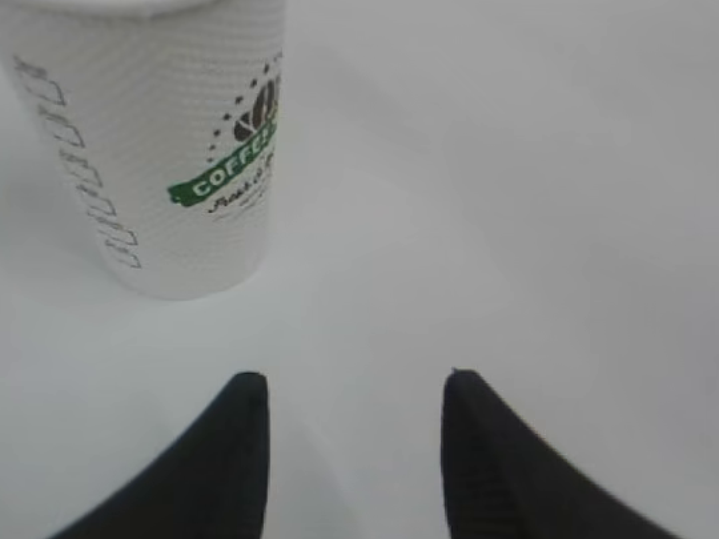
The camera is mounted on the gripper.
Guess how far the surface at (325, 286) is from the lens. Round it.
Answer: 9 in.
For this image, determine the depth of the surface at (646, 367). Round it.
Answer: 9 in.
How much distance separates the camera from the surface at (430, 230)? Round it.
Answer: 10 in.
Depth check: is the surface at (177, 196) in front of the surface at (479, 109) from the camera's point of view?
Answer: Yes.
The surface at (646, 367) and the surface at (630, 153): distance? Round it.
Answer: 4 in.
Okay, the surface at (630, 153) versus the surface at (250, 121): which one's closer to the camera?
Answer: The surface at (250, 121).
